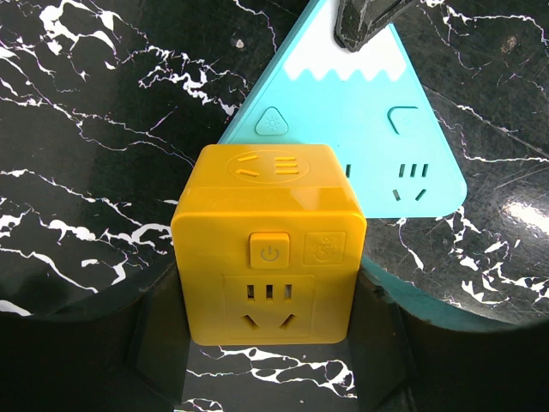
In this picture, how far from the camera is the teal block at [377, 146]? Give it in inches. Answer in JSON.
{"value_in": 6.6}
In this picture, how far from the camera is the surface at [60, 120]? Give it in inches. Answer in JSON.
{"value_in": 7.7}
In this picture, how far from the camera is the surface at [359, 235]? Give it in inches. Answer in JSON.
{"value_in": 4.0}
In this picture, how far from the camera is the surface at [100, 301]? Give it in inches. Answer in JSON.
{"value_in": 3.1}
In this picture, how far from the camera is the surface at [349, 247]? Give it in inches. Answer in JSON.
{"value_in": 4.0}
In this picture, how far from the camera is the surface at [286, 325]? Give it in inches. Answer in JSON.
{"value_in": 4.7}
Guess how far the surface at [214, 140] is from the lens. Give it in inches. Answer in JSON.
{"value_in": 8.0}
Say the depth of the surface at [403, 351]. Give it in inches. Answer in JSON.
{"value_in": 3.0}
